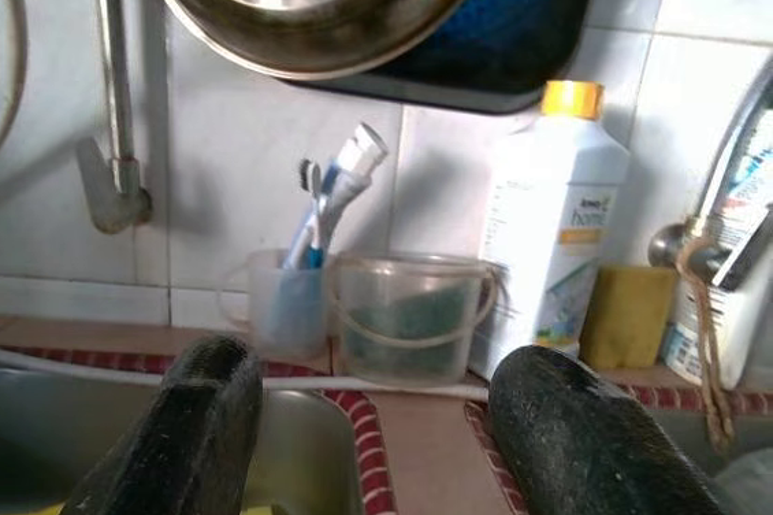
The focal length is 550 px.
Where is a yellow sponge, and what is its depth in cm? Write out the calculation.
Location: (628, 311)
Endpoints: (613, 367), (640, 267)
Size in the image = √((640 - 613)² + (367 - 267)²) = 104 px
True size ≈ 9.2 cm
Distance from the camera = focal length · true size / size in the image = 550 · 9.2 / 104 = 48.7 cm
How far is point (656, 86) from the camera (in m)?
0.45
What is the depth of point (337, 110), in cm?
44.8
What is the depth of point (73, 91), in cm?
43.5
